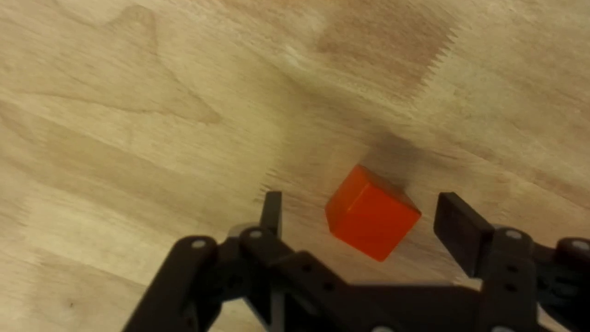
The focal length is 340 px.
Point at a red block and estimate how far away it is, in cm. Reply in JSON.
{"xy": [374, 219], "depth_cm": 15.6}
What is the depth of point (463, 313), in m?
0.085
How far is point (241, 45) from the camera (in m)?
0.163
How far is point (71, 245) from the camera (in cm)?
19.5
